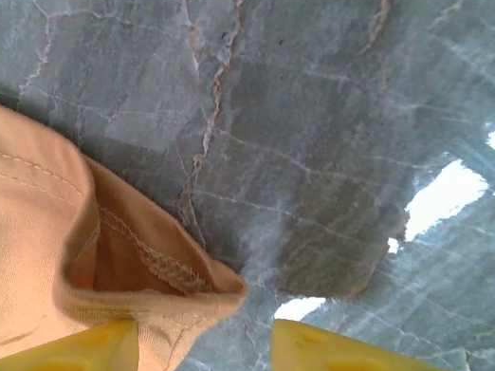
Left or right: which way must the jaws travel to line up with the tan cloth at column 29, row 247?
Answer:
The answer is left.
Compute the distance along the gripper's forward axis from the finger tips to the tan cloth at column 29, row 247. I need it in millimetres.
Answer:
Approximately 23 millimetres.
